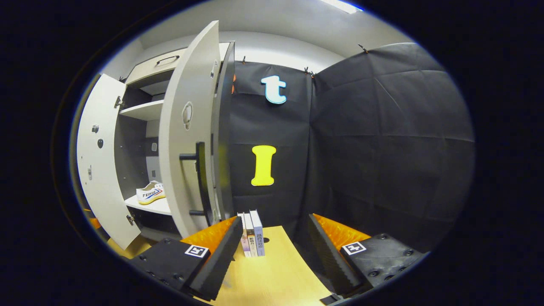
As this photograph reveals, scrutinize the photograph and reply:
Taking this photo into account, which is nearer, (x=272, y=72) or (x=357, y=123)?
(x=357, y=123)

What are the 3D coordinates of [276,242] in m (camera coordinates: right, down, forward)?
(0.023, 0.557, 0.628)

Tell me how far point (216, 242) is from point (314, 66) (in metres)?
1.511

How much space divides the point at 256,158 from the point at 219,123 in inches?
20.65

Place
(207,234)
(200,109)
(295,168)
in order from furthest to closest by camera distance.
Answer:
(295,168) > (200,109) > (207,234)

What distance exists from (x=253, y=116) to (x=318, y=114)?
0.463 metres

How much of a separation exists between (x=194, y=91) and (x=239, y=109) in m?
0.675

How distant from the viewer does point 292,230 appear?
3.480ft

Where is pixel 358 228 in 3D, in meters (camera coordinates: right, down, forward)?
(0.459, 0.435, 0.512)

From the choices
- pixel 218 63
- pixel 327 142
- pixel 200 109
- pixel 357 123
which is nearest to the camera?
pixel 200 109

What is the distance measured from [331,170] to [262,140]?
1.633ft

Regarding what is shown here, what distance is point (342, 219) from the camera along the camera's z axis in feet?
2.099

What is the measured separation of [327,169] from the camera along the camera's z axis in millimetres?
813

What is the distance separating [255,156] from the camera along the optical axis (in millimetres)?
872

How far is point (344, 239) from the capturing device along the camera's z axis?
7.6cm

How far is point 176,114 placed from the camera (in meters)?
0.132

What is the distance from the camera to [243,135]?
83.3 centimetres

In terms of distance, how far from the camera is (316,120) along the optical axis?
923 millimetres

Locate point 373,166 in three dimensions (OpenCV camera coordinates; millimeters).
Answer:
(472, 52, 502)

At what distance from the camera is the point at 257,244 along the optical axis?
0.484 m

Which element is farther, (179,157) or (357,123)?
(357,123)

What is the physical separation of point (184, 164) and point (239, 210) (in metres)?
0.796

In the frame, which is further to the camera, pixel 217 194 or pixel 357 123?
pixel 357 123
